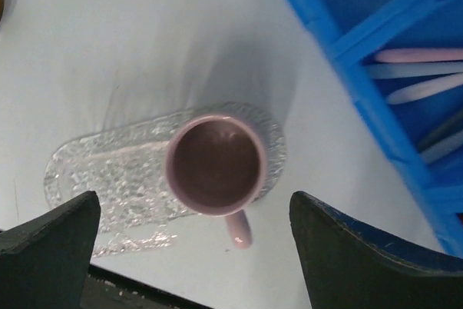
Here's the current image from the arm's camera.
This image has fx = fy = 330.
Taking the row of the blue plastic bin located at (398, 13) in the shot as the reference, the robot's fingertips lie below it.
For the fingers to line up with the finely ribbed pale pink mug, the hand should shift 2.3 centimeters right.
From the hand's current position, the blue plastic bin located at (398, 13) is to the right.
